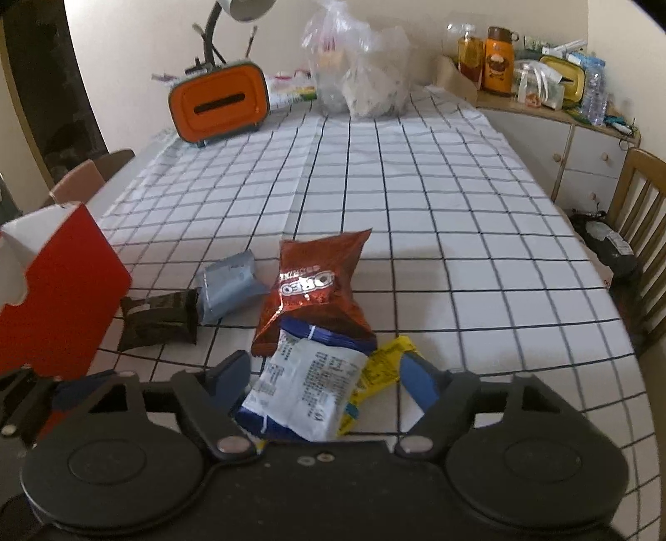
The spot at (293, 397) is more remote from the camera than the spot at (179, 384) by 8.4 centimeters.
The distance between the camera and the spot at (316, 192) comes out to 36.1 centimeters.
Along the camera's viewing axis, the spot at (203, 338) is 23.4 centimeters out.
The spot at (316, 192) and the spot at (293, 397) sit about 26.2 centimeters from each other.
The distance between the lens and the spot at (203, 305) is 23.3 centimeters.
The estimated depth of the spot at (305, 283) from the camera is 20.4 centimeters.
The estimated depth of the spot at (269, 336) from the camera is 21.3 centimeters.
